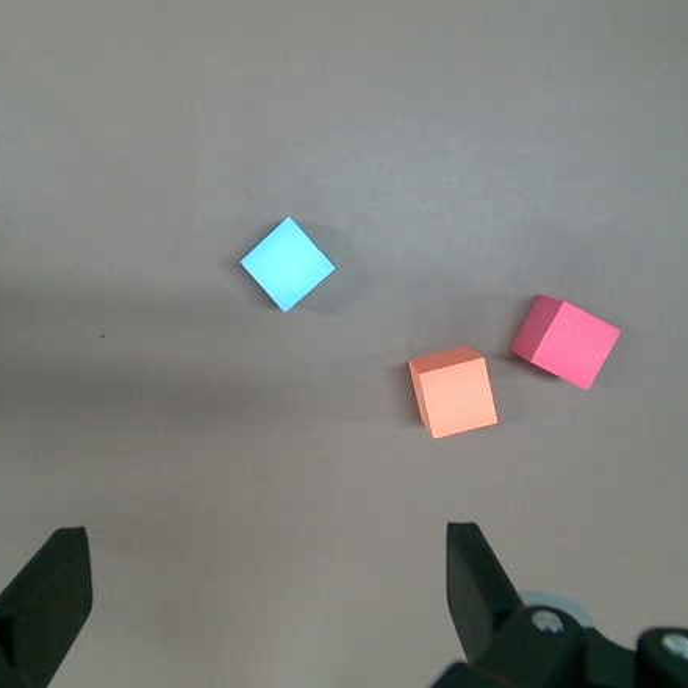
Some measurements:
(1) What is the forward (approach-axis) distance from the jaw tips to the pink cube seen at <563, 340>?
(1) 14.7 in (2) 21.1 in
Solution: 1
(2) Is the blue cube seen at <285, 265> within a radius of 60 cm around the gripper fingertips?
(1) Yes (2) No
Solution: 1
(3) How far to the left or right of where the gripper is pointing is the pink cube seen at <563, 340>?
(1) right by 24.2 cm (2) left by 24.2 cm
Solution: 1
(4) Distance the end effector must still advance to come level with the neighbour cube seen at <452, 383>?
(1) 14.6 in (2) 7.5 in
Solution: 1
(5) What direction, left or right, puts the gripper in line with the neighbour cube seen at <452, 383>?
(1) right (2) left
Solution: 1
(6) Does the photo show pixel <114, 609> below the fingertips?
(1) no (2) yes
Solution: 2
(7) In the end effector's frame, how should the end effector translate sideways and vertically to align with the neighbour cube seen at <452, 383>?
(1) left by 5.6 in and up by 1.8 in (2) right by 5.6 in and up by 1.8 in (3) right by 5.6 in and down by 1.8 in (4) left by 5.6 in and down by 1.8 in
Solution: 3
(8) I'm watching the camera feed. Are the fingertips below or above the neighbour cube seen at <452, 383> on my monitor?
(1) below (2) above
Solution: 1
